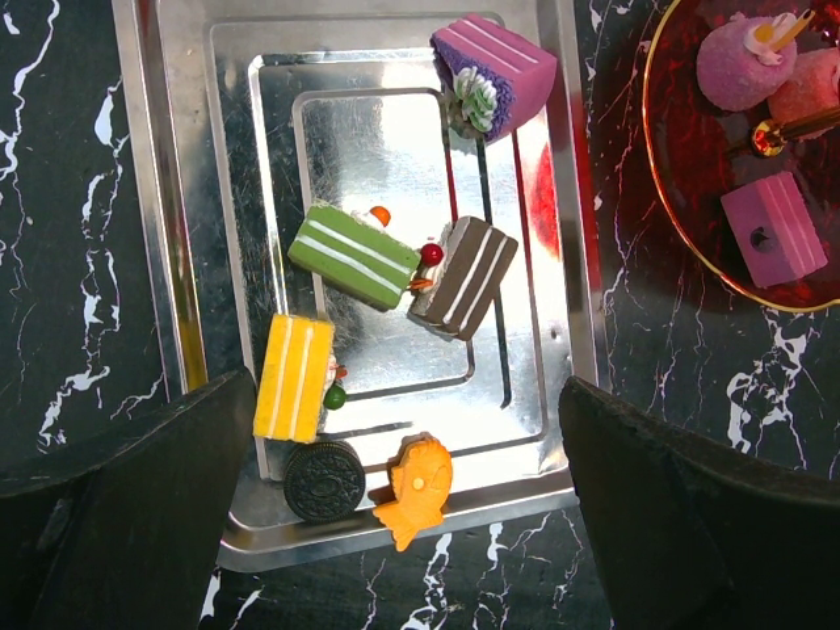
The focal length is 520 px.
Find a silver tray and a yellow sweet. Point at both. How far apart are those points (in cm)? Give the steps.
Silver tray: pixel (267, 110), depth ≈ 28.7 cm
Yellow sweet: pixel (295, 366), depth ≈ 26.6 cm
Offset across the image ≈ 14.3 cm
Depth offset = 28.7 - 26.6 = 2.1 cm
Total distance = √(offset across the image² + depth offset²) = √(14.3² + 2.1²) = 14.5 cm
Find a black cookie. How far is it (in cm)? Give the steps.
Pixel: (324, 473)
Opposite edges: (324, 442), (324, 523)
Apparent size = 523 - 442 = 81 px
True size ≈ 4.6 cm
Distance from the camera = focal length × true size / apparent size = 520 × 4.6 / 81 = 29.5 cm
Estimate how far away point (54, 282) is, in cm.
27.0
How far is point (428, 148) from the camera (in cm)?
30.5
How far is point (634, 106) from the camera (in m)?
0.33
